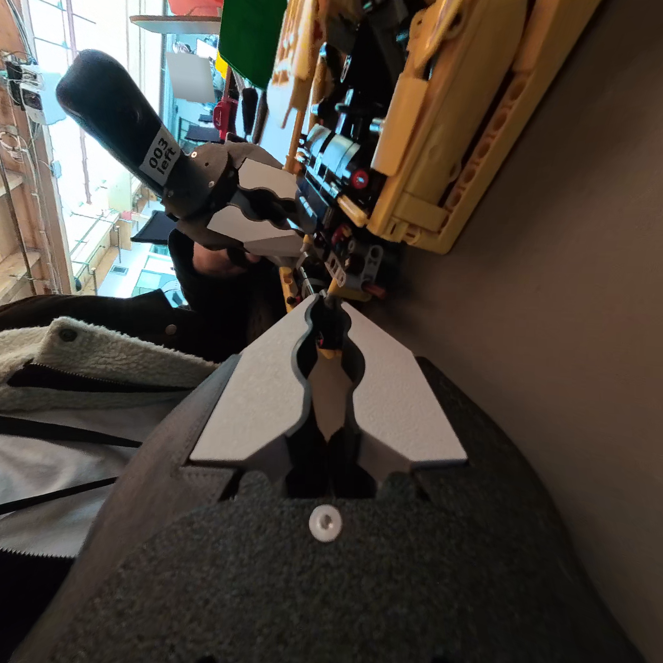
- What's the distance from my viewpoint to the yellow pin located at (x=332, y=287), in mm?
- Around 141 mm.
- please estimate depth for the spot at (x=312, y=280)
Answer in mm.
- Around 172 mm.
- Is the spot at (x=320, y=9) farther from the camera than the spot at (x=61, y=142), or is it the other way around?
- The spot at (x=61, y=142).
